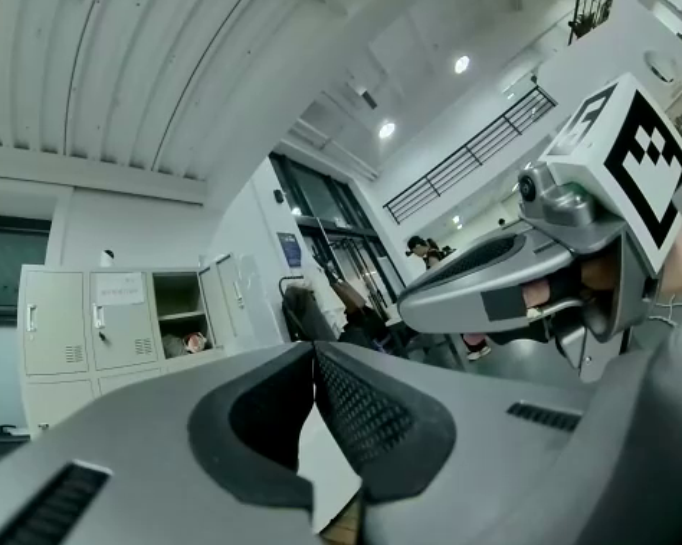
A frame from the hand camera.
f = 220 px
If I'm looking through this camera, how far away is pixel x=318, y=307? 1743 millimetres
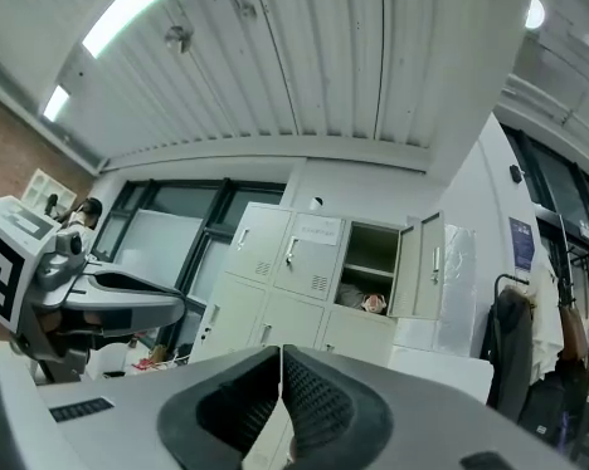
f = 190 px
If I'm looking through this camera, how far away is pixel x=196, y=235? 2015 millimetres
